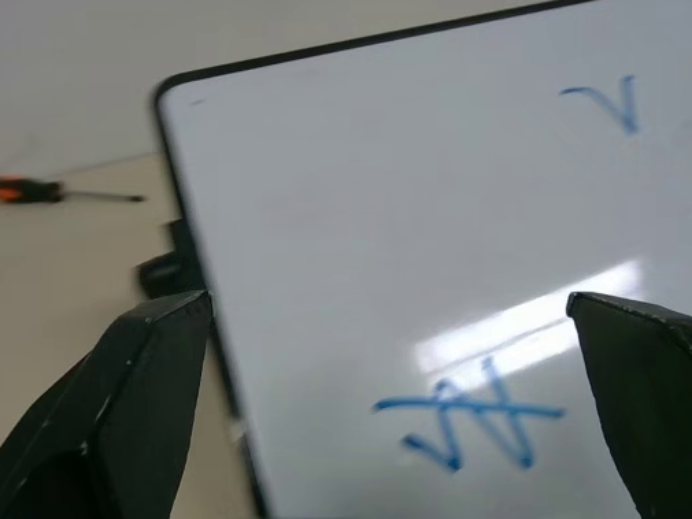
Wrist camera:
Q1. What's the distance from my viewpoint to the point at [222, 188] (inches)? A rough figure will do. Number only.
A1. 7

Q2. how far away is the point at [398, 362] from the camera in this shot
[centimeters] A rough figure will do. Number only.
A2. 16

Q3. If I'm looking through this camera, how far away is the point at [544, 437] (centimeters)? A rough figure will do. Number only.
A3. 16

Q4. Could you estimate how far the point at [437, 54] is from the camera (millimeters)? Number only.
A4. 211

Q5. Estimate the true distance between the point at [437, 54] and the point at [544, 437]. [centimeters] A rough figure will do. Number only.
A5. 14

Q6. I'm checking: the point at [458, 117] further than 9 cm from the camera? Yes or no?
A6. Yes

